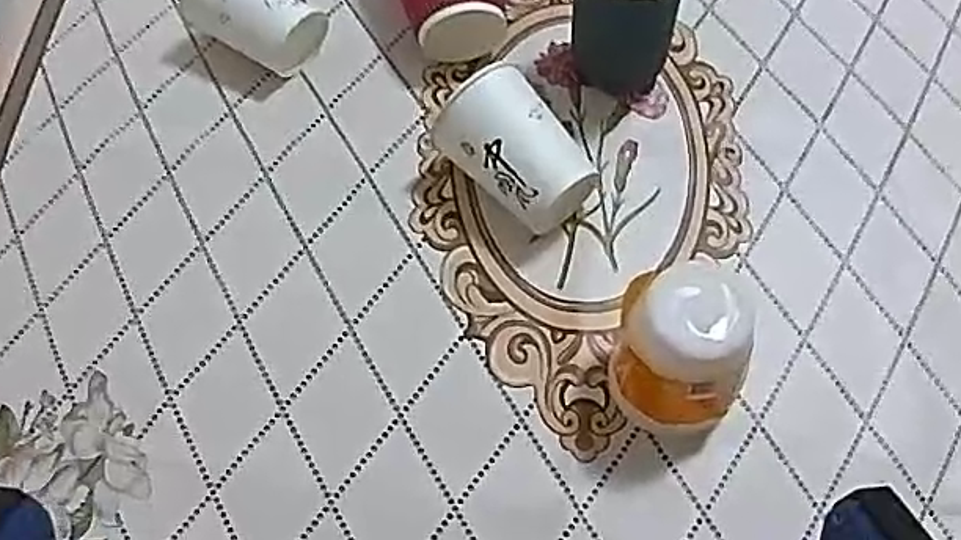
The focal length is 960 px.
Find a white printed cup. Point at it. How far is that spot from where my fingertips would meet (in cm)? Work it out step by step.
Where the fingertips would meet: at (431, 465), depth ~ 13.1 cm
White printed cup: at (514, 149), depth ~ 56.9 cm
Ahead = object depth - fingertip depth = 56.9 - 13.1 = 43.8 cm
Right of the fingertips ~ 4.8 cm
Down from the fingertips ~ -7.3 cm
Straight-line distance = sqrt(ahead**2 + right**2 + down**2) = sqrt(43.8**2 + 4.8**2 + (-7.3)**2) = 44.7 cm
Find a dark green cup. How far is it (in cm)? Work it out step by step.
Position in the image: (625, 5)
Opposite edges: (571, 6), (677, 18)
Span in pixels = sqrt((677 - 571)**2 + (18 - 6)**2) = 107 px
Physical span ~ 6.8 cm
Distance = focal length * physical span / span in pixels = 960 * 6.8 / 107 = 61.0 cm
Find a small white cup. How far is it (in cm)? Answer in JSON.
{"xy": [255, 5], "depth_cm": 64.5}
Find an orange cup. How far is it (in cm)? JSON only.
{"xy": [685, 346], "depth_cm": 46.3}
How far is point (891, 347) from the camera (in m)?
0.547
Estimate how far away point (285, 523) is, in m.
0.513
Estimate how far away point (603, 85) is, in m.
0.651
